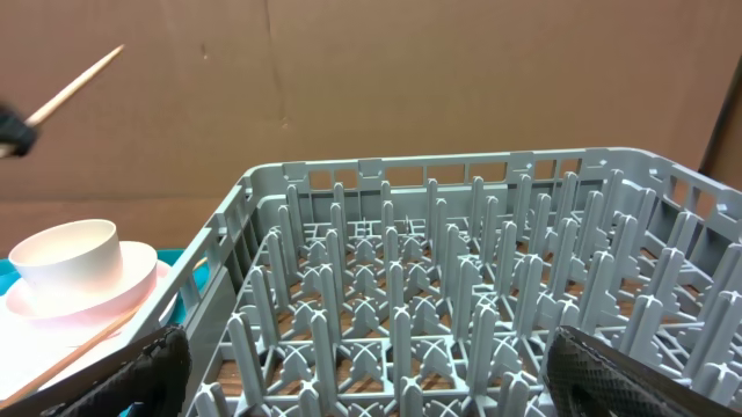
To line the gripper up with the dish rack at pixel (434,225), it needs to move 7.3 centimetres right.
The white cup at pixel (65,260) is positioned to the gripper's left.
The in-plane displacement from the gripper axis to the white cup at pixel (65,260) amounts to 24.5 centimetres left and 9.3 centimetres down.
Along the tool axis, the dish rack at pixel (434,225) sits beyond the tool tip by 31.1 centimetres.
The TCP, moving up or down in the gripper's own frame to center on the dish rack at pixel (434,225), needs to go 12.6 centimetres down.
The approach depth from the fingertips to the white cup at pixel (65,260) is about 18.2 centimetres.
